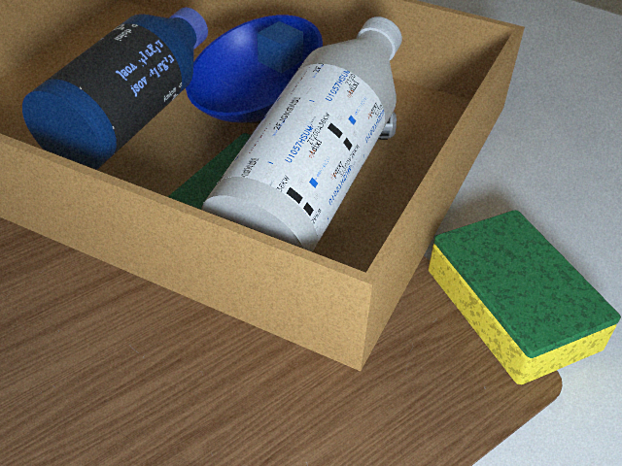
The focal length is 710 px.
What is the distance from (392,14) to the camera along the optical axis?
588 millimetres

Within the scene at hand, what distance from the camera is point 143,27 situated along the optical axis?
502 mm

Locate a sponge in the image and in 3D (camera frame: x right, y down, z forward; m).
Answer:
(521,295), at (0.121, 0.036, 0.411)

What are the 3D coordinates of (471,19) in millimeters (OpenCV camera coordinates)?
(126, -167, 560)

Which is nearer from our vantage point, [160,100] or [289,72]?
[160,100]

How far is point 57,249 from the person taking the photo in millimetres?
471

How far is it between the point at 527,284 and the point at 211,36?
398 millimetres

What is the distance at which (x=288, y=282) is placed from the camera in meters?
0.387

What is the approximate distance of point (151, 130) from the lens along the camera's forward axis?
0.561 meters

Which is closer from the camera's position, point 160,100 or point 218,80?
point 160,100

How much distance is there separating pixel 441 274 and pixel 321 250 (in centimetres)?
8.0

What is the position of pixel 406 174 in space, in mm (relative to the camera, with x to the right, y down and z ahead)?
(71, -44, 532)

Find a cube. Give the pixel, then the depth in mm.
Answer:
[280,47], 530 mm

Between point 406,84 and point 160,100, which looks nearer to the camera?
point 160,100

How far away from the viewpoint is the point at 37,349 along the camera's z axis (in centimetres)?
41.3

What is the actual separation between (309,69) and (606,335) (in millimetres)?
239

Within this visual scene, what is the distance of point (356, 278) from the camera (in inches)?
14.14

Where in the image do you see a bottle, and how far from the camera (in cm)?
(115, 86), 46.7 cm

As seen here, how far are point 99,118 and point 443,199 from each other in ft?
0.754

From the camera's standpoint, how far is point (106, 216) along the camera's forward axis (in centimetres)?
42.9

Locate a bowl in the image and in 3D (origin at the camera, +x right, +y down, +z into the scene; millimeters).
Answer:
(242, 73), at (-56, -130, 578)
